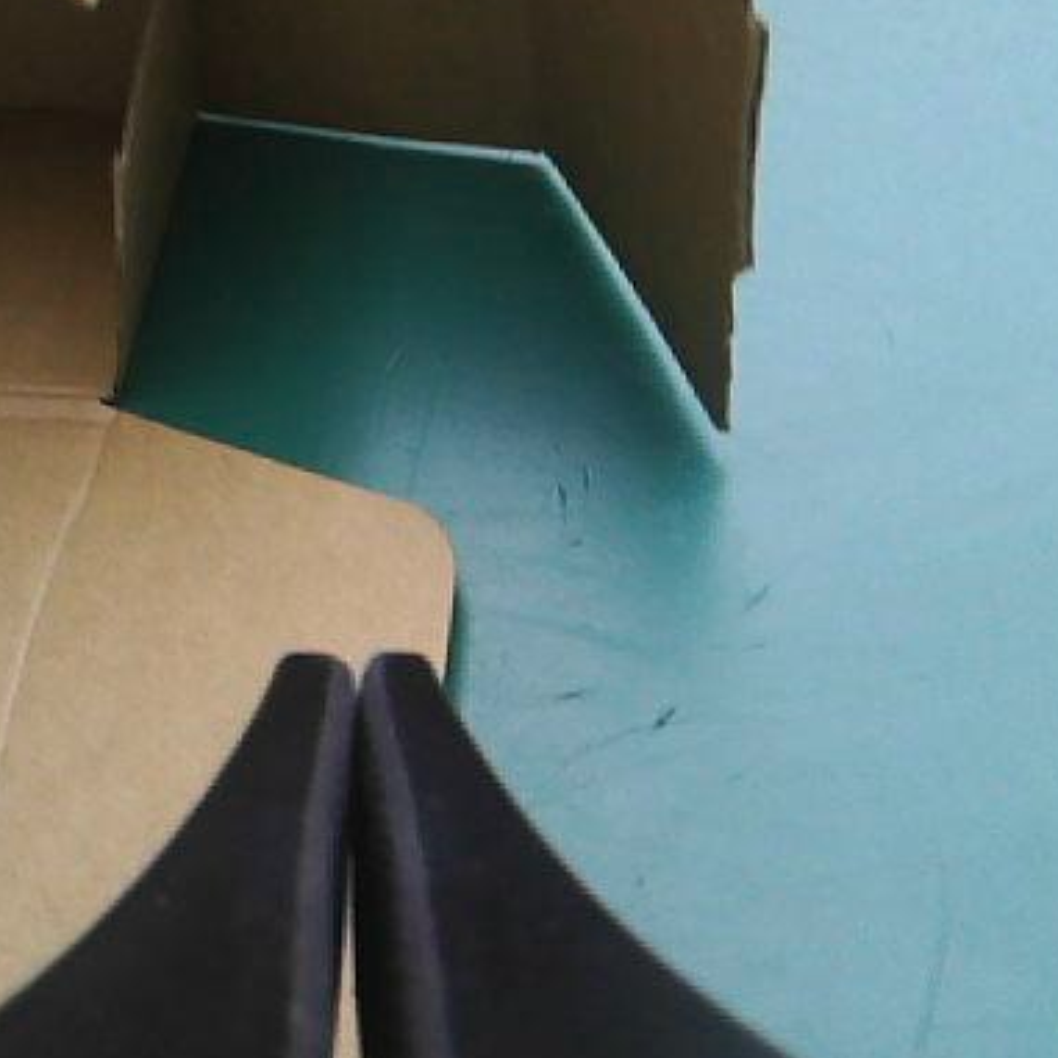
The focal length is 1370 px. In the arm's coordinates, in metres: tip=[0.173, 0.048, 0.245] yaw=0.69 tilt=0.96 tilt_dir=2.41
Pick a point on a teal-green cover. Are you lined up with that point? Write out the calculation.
Teal-green cover: pixel (953, 345)
Where the gripper would land, going straight down: (515, 1038)
Gap right in the image: about 0.107 m
Gap up in the image: about 0.144 m
Image right, in the arm's axes = (cos(yaw), sin(yaw)) = (cos(0.69), sin(0.69)) = (0.771, 0.637)
Image up, in the arm's axes = (-sin(yaw), cos(yaw)) = (-0.637, 0.771)
Move = gap right * image right + gap up * image up = 0.107 * (0.771, 0.637) + 0.144 * (-0.637, 0.771) = (-0.009, 0.179) m
Target = tip + move = (0.173, 0.048) + (-0.009, 0.179) = (0.164, 0.227) m
Distance to move = sqrt((-0.009)^2 + 0.179^2) = 0.179 m
Lined up (within 0.02 m)? 0.179 >= 0.02, so no
